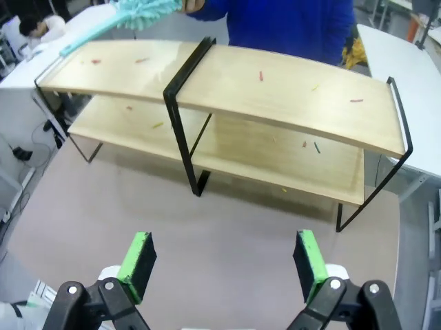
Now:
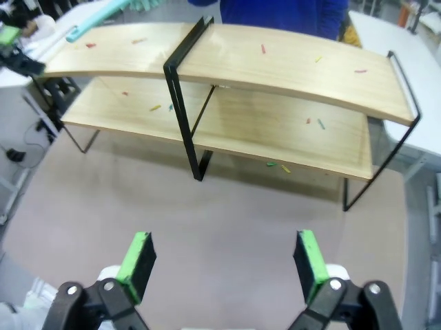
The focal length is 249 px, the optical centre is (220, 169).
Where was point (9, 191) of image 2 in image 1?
[14, 189]
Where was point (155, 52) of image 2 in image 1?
[157, 75]
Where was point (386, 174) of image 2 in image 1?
[380, 195]
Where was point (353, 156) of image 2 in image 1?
[346, 181]
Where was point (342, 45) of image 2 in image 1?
[341, 70]
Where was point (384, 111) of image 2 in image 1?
[376, 145]
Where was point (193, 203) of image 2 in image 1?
[191, 217]
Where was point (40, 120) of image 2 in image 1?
[48, 121]
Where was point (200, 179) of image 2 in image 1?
[199, 195]
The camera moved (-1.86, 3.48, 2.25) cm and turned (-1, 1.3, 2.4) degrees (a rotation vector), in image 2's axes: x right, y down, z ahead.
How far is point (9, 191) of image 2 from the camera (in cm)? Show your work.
Same point in image 1: (14, 189)
Lens distortion: too large to triangulate
Depth: about 163.6 cm
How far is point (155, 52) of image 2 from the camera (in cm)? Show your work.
Same point in image 1: (157, 75)
Lens distortion: too large to triangulate
Depth: about 42.0 cm
